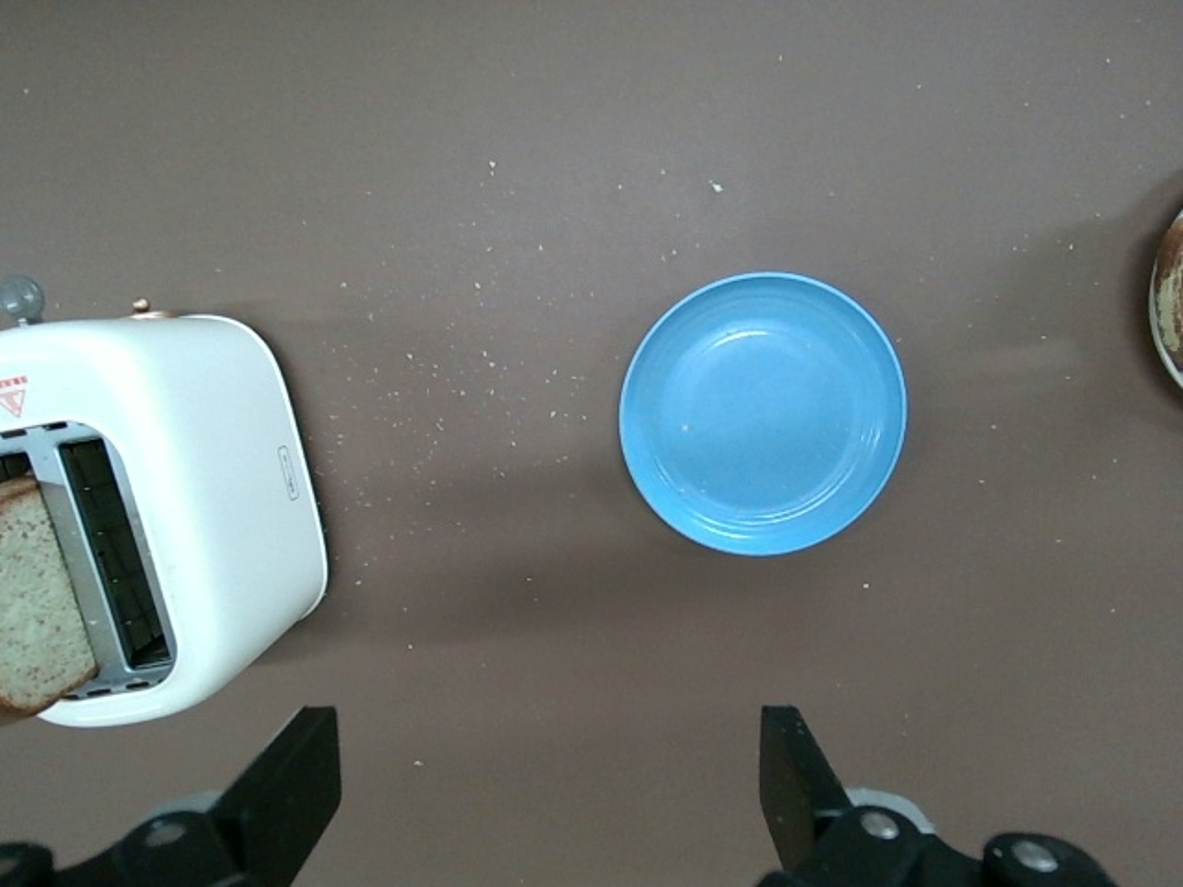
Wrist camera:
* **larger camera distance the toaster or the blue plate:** The blue plate
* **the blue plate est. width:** 0.20 meters
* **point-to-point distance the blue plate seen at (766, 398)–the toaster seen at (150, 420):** 0.38 meters
